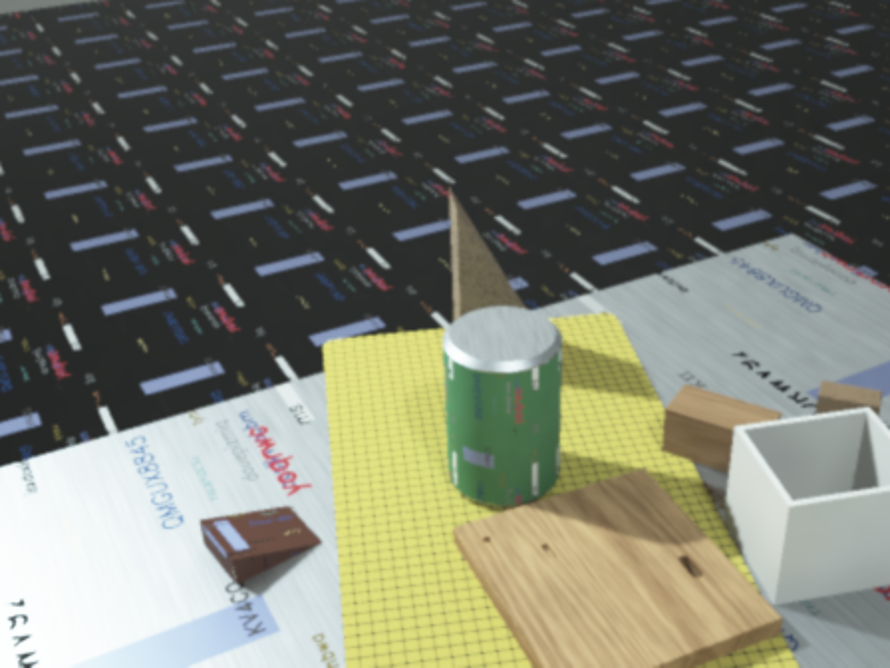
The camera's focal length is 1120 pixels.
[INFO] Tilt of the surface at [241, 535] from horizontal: 18 degrees
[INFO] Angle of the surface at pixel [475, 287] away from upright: 0 degrees
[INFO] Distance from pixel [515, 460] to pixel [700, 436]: 0.13 m
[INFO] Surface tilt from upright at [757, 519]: 0 degrees
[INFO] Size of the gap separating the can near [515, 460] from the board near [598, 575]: 0.01 m
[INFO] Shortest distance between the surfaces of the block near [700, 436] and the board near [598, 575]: 0.04 m
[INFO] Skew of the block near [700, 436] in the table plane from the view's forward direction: 56 degrees
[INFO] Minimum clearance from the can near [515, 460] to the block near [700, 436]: 0.07 m
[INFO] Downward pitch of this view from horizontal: 31 degrees
